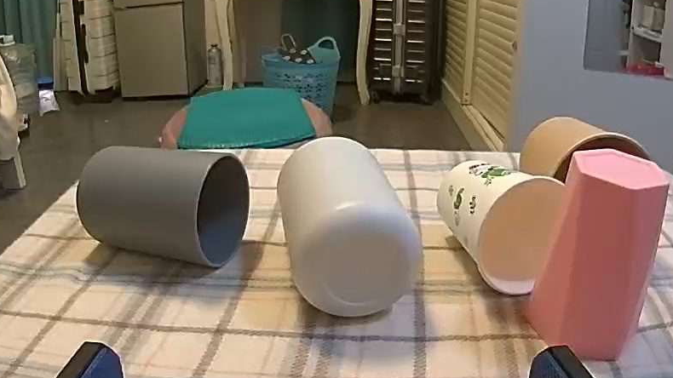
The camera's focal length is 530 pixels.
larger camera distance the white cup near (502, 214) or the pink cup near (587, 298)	white cup
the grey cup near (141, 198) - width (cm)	6
